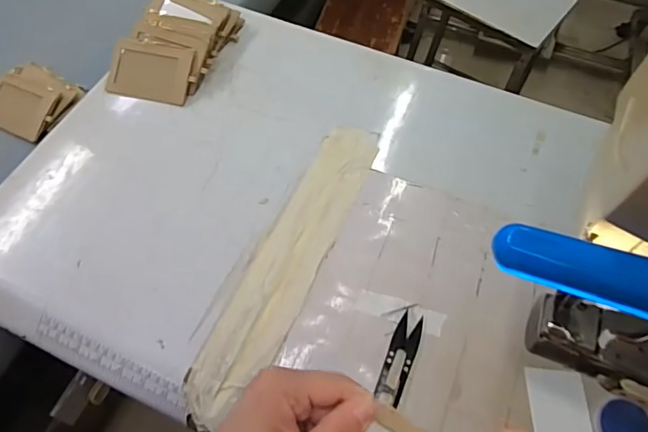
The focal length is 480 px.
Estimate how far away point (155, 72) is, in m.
0.628
